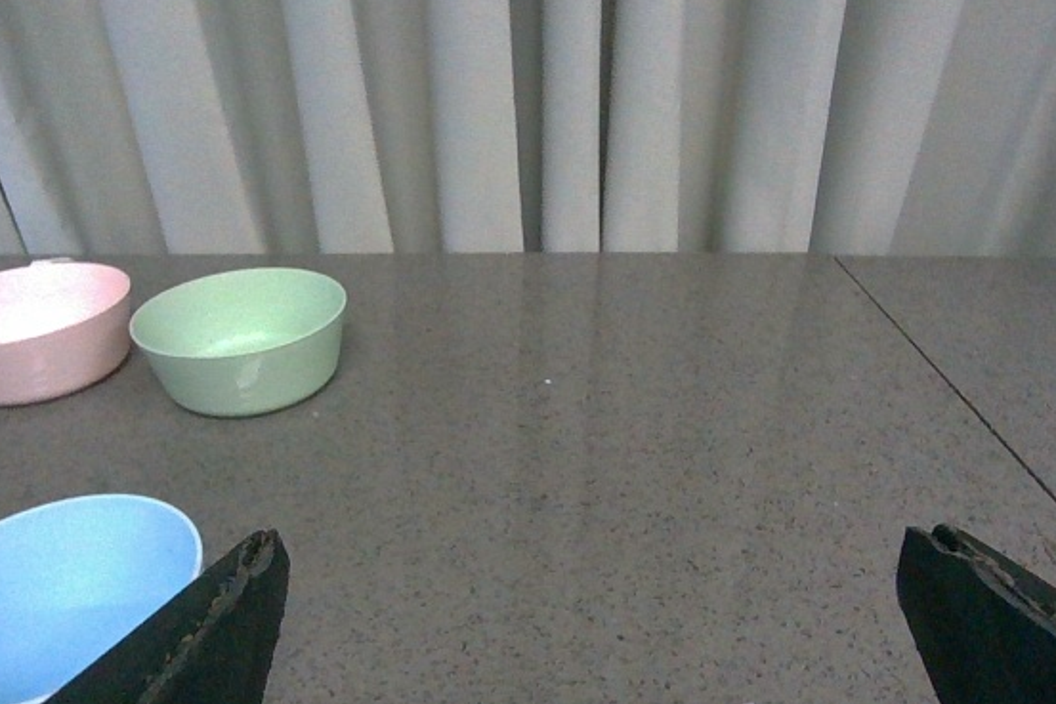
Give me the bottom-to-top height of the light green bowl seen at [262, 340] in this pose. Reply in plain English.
It stands 4.5cm high.
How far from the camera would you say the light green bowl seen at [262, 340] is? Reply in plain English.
The depth is 48.5cm.
